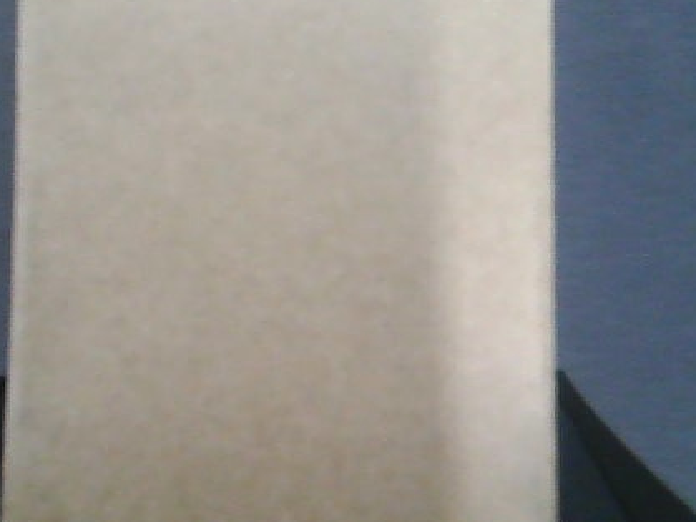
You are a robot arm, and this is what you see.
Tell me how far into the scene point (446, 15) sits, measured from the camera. 8.8 cm
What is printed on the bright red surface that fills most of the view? It's plain beige, with no visible print.
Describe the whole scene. A plain, pale beige surface with straight sides fills most of the view, with a lighter band down its right side. Blue shows behind it on both sides, and there are dark areas near the bottom corners. The image is soft and grainy.
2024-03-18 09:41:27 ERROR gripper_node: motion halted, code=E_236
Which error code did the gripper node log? E_236
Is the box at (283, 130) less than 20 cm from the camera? yes
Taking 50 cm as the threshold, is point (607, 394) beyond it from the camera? no
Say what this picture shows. A blurry close-up of a plain beige, flat-sided object in front of a blue background.
